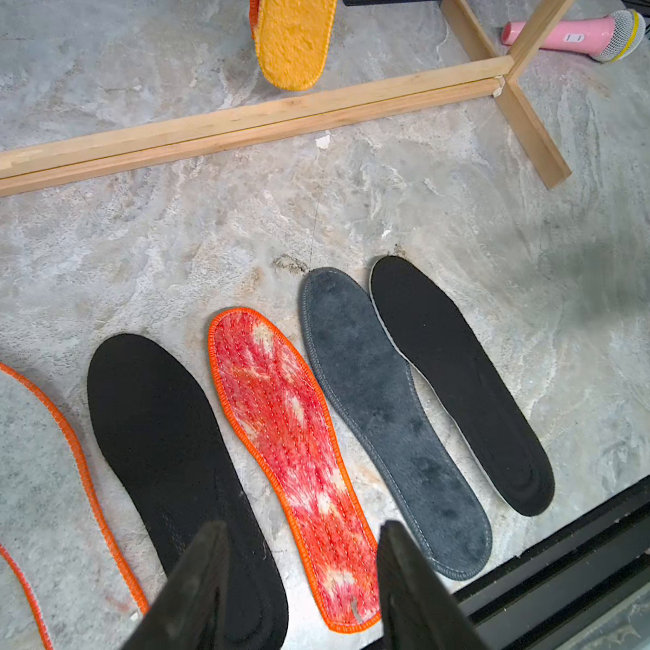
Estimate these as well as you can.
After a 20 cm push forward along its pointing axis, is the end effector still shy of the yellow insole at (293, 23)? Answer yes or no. yes
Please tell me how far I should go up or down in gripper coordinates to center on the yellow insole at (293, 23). up by 16.7 cm
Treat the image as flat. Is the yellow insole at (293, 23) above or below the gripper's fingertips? above
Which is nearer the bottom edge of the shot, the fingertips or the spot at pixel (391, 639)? the spot at pixel (391, 639)
